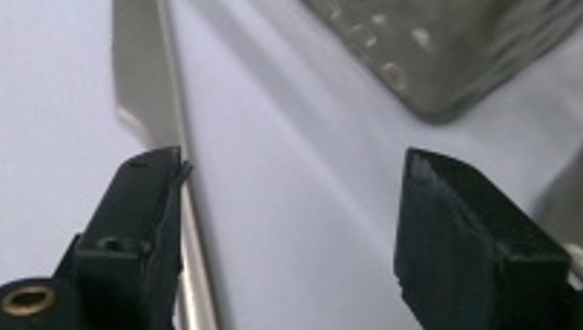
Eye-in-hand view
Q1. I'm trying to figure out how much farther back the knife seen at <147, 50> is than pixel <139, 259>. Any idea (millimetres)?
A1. Estimated 137 mm.

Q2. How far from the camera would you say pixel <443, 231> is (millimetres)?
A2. Roughly 85 mm.

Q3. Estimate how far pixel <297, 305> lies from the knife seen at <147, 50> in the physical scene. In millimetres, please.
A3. Best guess: 97 mm.

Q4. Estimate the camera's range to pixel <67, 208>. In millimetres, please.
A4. 190 mm, roughly.

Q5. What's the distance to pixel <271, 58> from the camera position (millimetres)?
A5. Close to 209 mm.

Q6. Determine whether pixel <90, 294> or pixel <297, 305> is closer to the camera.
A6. It looks like pixel <90, 294> is nearer.

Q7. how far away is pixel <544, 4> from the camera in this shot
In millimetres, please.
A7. Somewhere near 164 mm.

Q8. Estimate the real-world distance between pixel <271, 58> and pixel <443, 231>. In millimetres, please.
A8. About 134 mm.

